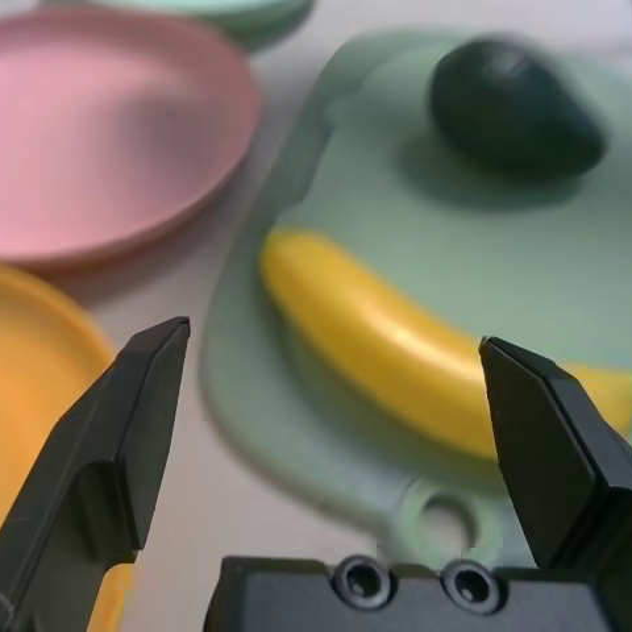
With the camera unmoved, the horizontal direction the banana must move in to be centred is left.
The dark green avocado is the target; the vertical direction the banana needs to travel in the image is up.
